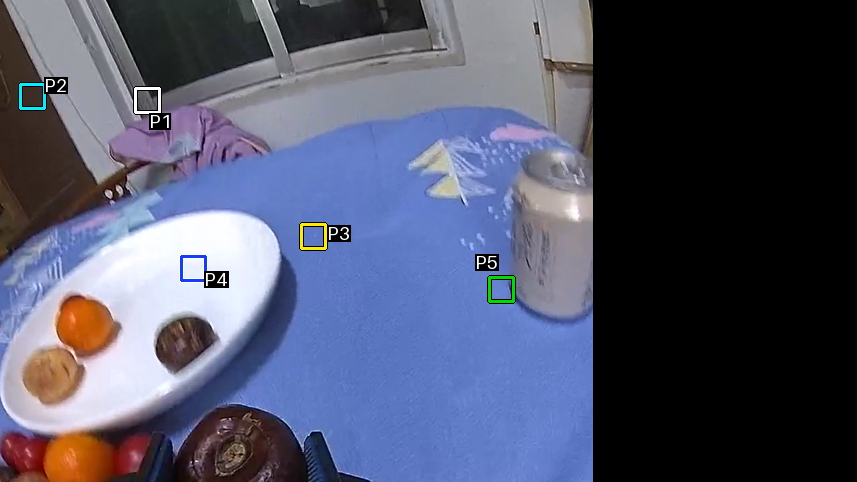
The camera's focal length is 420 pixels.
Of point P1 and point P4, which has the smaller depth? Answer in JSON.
{"result": "point P4"}
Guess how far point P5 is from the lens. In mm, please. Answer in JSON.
{"result_mm": 261}
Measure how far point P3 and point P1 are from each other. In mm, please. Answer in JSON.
{"result_mm": 1346}
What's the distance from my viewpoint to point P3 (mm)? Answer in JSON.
{"result_mm": 374}
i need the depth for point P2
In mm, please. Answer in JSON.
{"result_mm": 1190}
